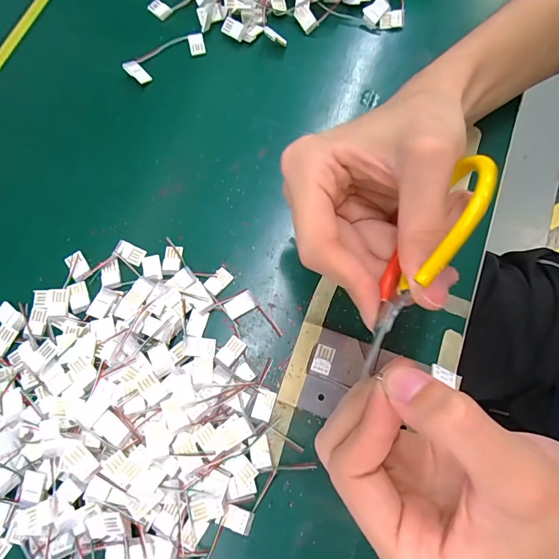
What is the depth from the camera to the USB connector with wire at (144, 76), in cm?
29.7
